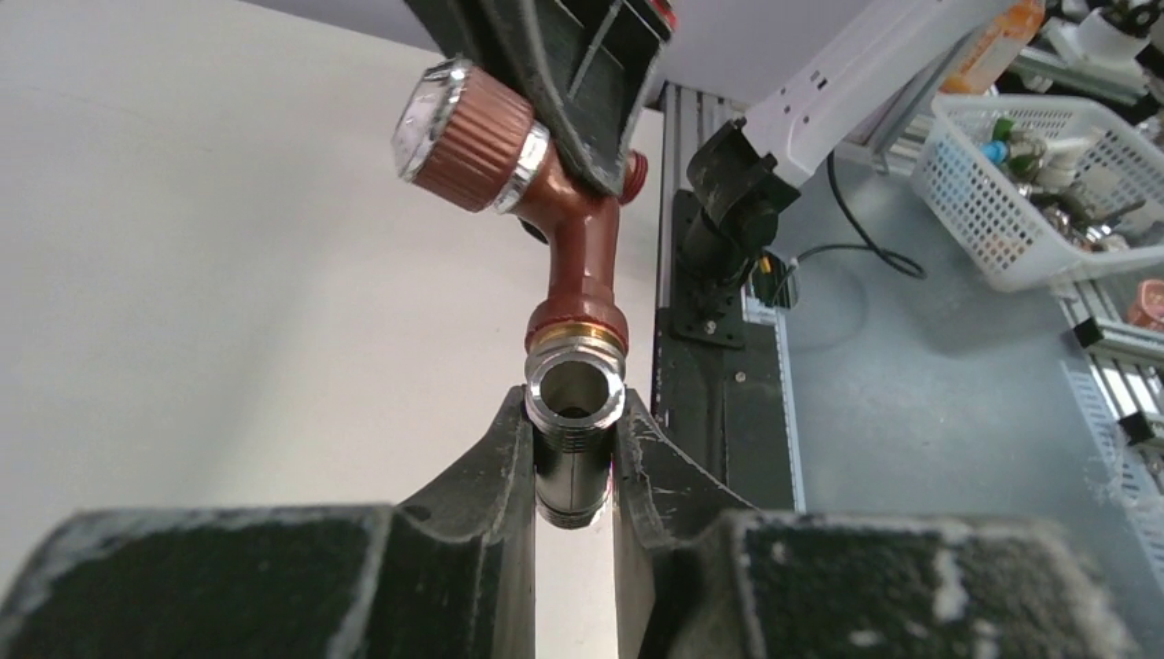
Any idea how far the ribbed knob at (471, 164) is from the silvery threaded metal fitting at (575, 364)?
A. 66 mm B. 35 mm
A

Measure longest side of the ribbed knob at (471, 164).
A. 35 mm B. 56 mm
A

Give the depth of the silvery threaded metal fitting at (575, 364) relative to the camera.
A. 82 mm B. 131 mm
B

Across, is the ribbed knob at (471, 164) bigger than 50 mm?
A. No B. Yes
A

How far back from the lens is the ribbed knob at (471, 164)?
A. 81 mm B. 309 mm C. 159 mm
C

